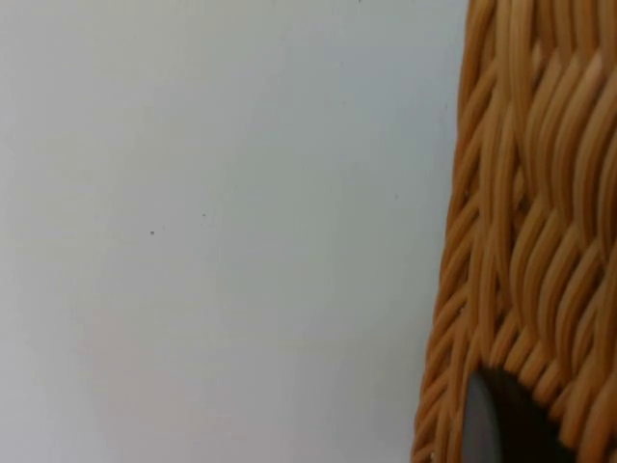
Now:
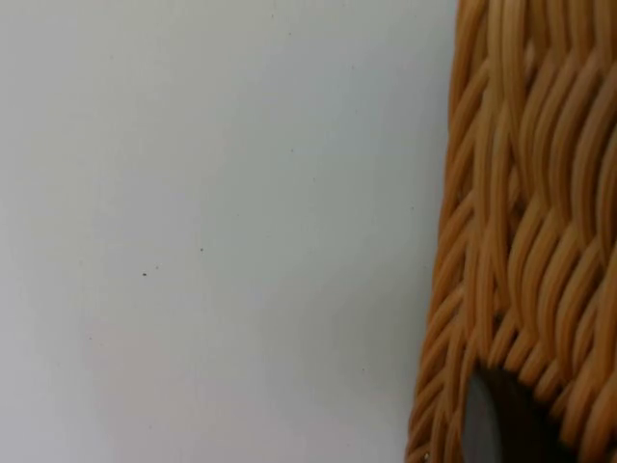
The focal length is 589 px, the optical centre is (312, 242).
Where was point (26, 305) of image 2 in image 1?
[58, 243]
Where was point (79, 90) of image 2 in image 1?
[119, 52]
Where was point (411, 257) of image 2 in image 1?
[414, 238]
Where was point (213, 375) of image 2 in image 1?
[223, 335]
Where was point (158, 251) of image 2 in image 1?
[179, 206]
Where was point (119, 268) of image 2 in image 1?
[142, 218]
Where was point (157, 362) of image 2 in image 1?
[172, 314]
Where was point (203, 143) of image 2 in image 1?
[224, 111]
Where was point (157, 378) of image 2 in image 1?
[171, 331]
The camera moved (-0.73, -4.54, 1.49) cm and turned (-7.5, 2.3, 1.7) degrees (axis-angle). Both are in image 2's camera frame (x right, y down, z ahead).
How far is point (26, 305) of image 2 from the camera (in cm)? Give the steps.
Same point in image 1: (58, 243)
Lens distortion: small
Without the rotation = (58, 243) rotated by (7.5, -2.3, -1.7) degrees = (26, 173)
Shift in y = 173 − 305 = -132 px
Pixels from centre = 173 − 242 = -69 px
Depth = (focal length × move down − pixels from centre × move ahead) ÷ shift = (589 × (-4.54) − (-69) × 1.49) ÷ (-132) = (-2674.06 − (-102.81)) ÷ (-132) = -2571.25 ÷ (-132) = 19.5 cm
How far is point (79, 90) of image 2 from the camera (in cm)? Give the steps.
Same point in image 1: (119, 52)
Lens distortion: small
Without the rotation = (119, 52) rotated by (7.5, -2.3, -1.7) degrees = (74, -34)
Shift in y = -34 − 90 = -124 px
Pixels from centre = -34 − 242 = -276 px
Depth = (focal length × move down − pixels from centre × move ahead) ÷ shift = (589 × (-4.54) − (-276) × 1.49) ÷ (-124) = (-2674.06 − (-411.24)) ÷ (-124) = -2262.82 ÷ (-124) = 18.2 cm
